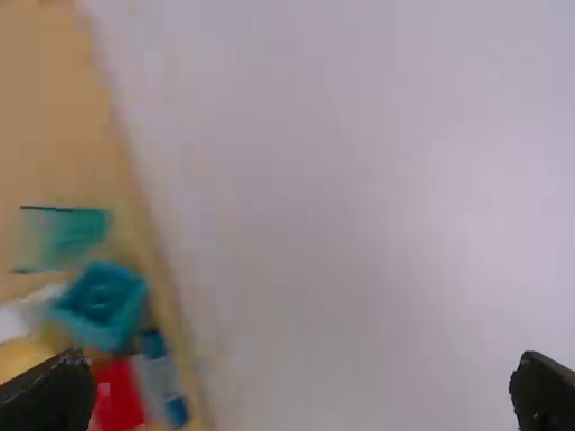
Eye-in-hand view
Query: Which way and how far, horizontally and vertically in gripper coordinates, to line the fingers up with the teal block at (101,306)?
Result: left: 0.095 metres; down: 0.057 metres
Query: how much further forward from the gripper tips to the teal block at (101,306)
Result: 0.098 metres
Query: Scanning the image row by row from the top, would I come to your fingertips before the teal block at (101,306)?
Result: no
